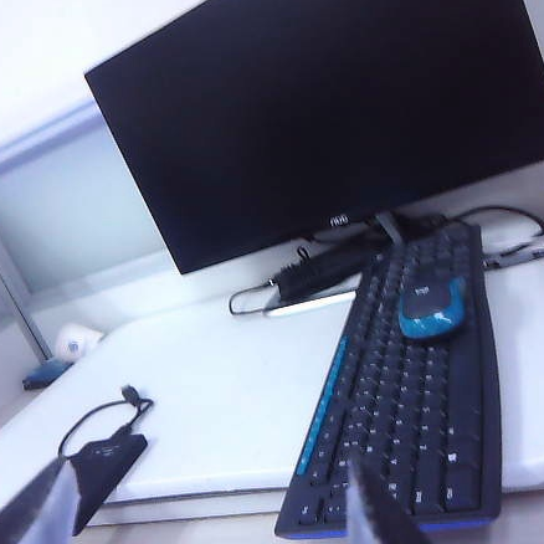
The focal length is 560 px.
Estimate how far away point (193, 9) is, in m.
0.698
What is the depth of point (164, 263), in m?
0.979
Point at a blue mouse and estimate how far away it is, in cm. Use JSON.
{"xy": [430, 301], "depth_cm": 47.9}
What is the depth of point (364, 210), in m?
0.711
